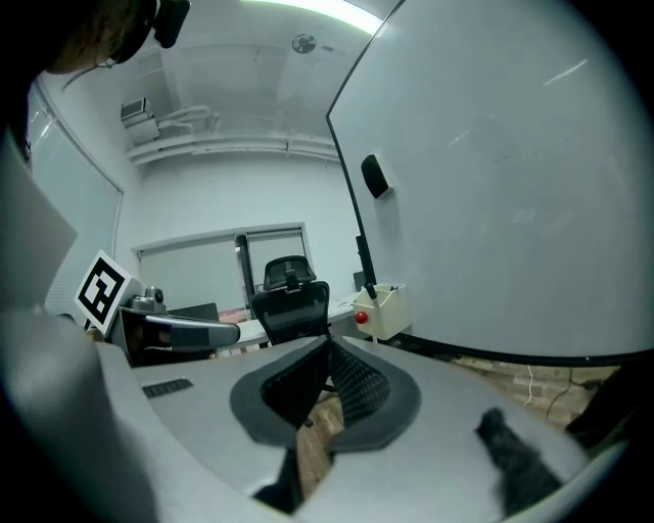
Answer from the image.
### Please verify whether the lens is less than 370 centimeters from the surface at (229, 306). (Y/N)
Y

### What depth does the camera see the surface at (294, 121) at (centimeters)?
Roughly 164.4 centimeters from the viewpoint.

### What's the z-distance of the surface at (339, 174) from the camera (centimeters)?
It's about 234.8 centimeters away.

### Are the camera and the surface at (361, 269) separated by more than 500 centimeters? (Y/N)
N

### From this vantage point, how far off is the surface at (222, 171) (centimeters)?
I'd say 159.4 centimeters.

